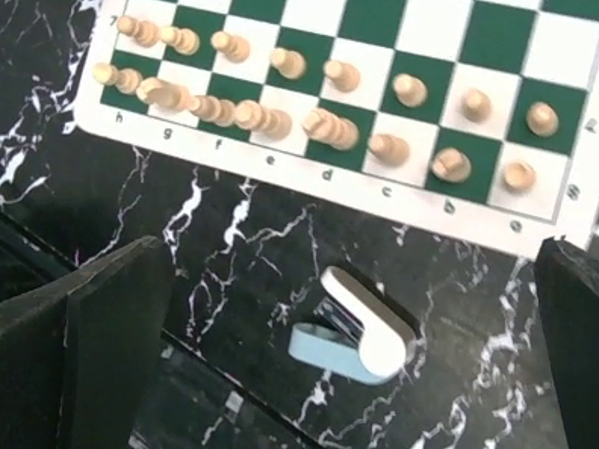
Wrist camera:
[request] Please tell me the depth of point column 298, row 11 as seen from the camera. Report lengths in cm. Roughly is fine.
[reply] 39 centimetres.
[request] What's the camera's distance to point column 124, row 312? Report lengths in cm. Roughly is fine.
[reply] 13 centimetres.
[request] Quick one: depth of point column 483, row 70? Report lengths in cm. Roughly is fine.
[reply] 35 centimetres.
